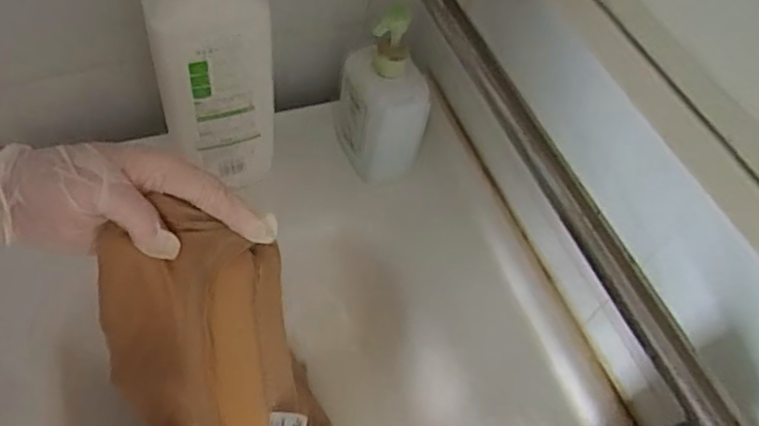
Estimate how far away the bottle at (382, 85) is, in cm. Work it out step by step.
Opposite edges: (396, 8), (374, 183)
Physical span ~ 16.1 cm
Apparent span = sqrt((396 - 374)**2 + (183 - 8)**2) = 176 px
Focal length ~ 620 px
Depth = focal length * physical span / apparent span = 620 * 16.1 / 176 = 56.7 cm
